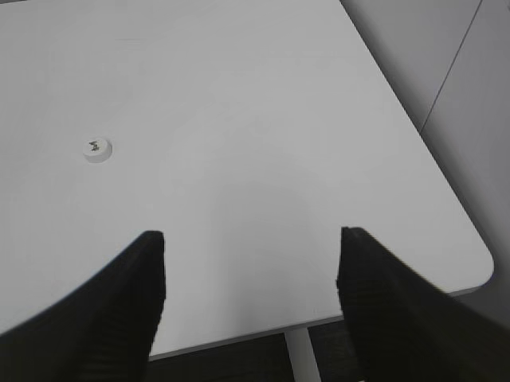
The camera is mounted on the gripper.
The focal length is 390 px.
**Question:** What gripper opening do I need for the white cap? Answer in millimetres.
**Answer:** From the image, the width of the white cap is estimated at 31 millimeters.

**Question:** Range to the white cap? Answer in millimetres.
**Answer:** From where the picture was taken, the white cap is about 432 millimeters away.

